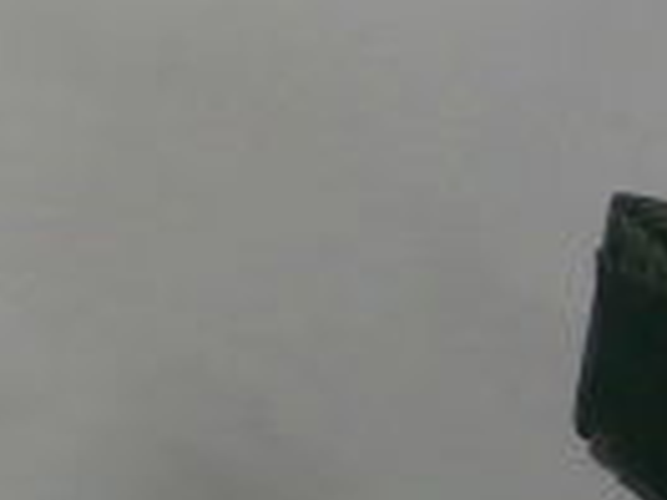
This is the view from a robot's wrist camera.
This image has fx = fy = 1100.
Operator: camera distance: pixel (467, 244) less than pixel (68, 426)?
Robot: No.
Operator: How far is pixel (467, 244) from pixel (245, 209), in m?
Robot: The distance of pixel (467, 244) from pixel (245, 209) is about 0.033 m.
Operator: What's the depth to pixel (245, 209), in m?
Robot: In camera coordinates, pixel (245, 209) has a depth of 0.172 m.
